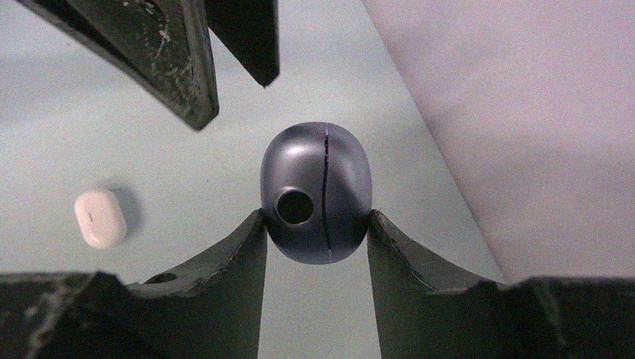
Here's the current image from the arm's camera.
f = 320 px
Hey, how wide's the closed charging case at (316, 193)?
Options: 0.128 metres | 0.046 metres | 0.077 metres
0.046 metres
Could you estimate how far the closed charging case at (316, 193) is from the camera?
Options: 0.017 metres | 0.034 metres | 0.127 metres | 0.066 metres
0.127 metres
